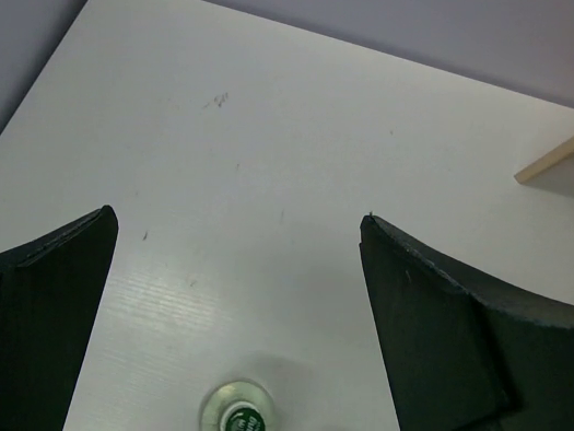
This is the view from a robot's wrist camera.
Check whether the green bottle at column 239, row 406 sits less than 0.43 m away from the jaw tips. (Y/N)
Y
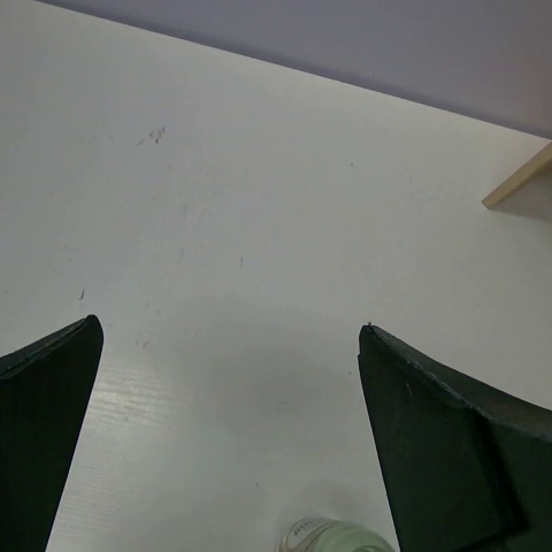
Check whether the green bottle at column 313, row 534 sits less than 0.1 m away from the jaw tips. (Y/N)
N
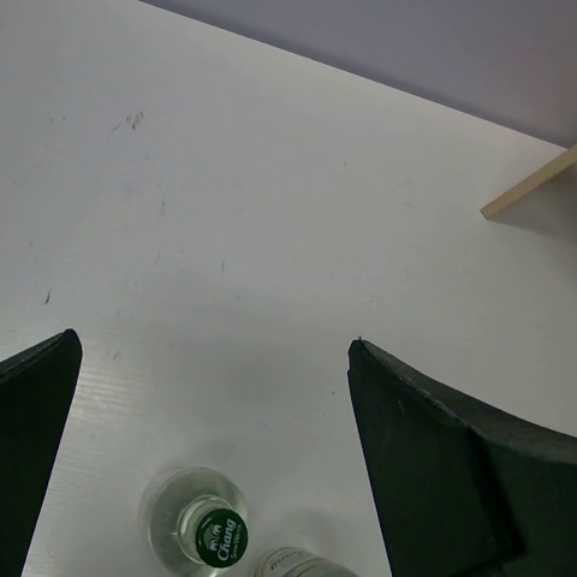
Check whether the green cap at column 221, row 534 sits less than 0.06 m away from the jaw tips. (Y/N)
N
